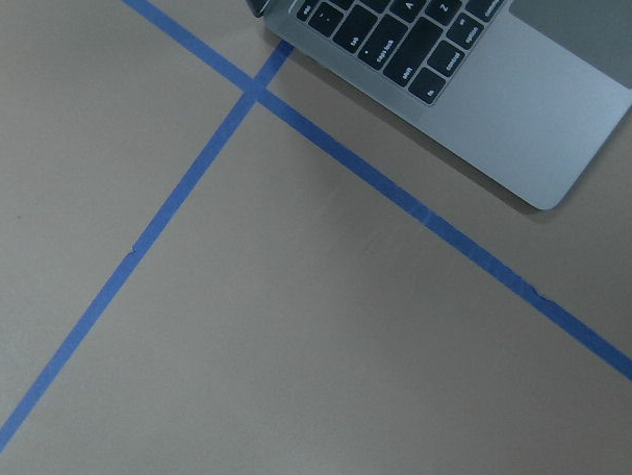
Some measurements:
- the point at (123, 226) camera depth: 0.322m
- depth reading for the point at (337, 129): 0.304m
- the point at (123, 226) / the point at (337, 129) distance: 0.155m
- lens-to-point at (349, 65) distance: 0.299m
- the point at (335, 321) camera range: 0.302m
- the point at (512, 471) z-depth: 0.286m
